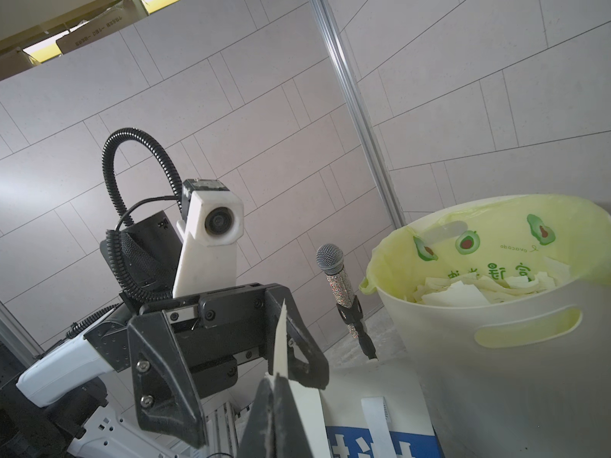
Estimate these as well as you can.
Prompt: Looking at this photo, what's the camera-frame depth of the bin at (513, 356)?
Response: 302 millimetres.

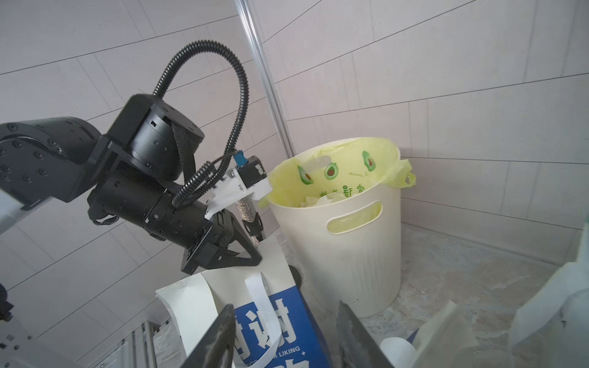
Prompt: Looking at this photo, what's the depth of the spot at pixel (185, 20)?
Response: 601 millimetres.

